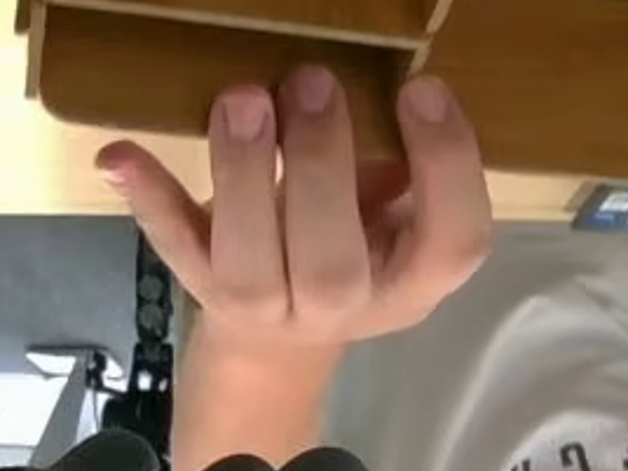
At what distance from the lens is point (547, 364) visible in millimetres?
921

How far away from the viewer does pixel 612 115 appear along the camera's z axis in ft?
1.012

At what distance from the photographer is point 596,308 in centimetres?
95.2

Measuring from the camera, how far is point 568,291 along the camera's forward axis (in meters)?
0.948

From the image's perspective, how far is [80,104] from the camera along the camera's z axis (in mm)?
268

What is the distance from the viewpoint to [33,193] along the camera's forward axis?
2.031ft

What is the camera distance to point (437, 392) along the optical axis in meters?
0.914

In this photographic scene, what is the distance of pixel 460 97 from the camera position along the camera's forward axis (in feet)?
0.987
